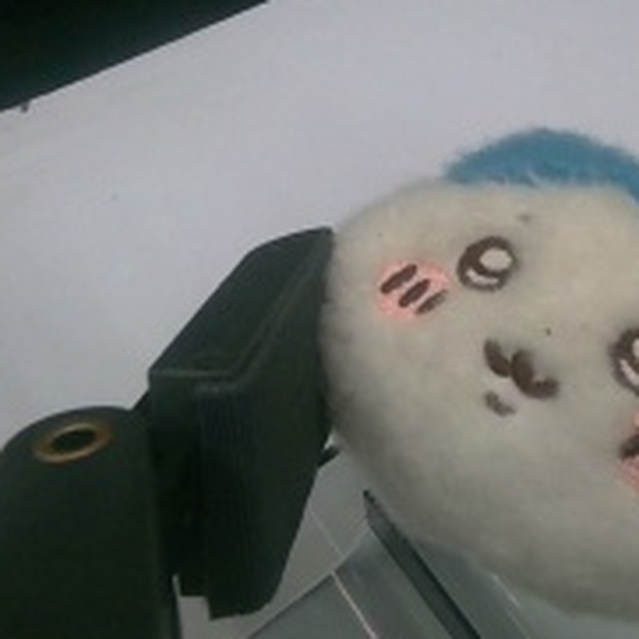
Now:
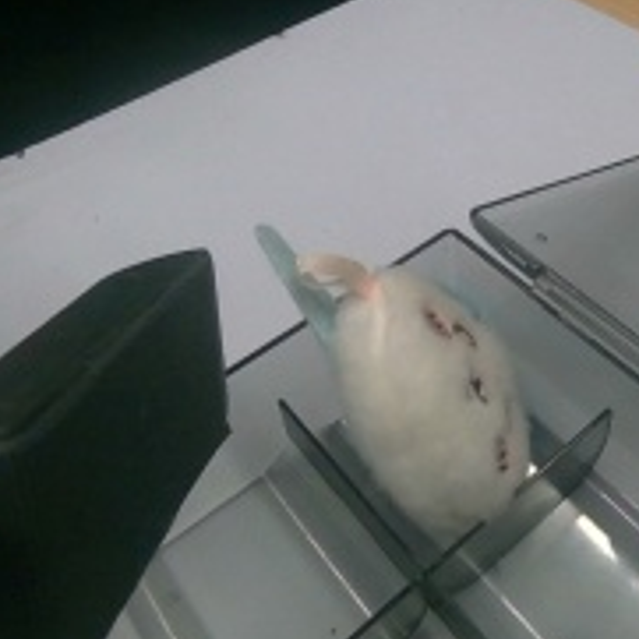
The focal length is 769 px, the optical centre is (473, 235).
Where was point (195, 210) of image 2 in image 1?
[239, 193]
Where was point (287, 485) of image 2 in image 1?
[363, 587]
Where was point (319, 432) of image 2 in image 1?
[409, 526]
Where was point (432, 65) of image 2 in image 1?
[522, 22]
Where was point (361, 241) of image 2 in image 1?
hidden
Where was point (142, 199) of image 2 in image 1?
[173, 174]
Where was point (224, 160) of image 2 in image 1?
[273, 130]
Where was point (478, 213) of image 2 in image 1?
hidden
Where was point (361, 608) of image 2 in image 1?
out of view
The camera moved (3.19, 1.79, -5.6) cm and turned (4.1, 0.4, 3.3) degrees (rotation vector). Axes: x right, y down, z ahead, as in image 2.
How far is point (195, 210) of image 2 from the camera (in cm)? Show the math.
Same point in image 1: (239, 193)
Lens distortion: small
Without the rotation = (239, 193) rotated by (-4.1, -0.4, -3.3) degrees = (233, 262)
Shift in y = 262 − 210 = 52 px
Pixels from centre = 262 − 235 = 27 px
Depth = (focal length × move down − pixels from centre × move ahead) / shift = (769 × 1.79 − 27 × (-5.6)) / 52 = (1376.51 − (-151.2)) / 52 = 1527.71 / 52 = 29.4 cm
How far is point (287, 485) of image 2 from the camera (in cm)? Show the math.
Same point in image 1: (363, 587)
Lens distortion: small
Without the rotation = (363, 587) rotated by (-4.1, -0.4, -3.3) degrees = (376, 663)
Shift in y = 663 − 485 = 178 px
Pixels from centre = 663 − 235 = 428 px
Depth = (focal length × move down − pixels from centre × move ahead) / shift = (769 × 1.79 − 428 × (-5.6)) / 178 = (1376.51 − (-2396.8)) / 178 = 3773.31 / 178 = 21.2 cm
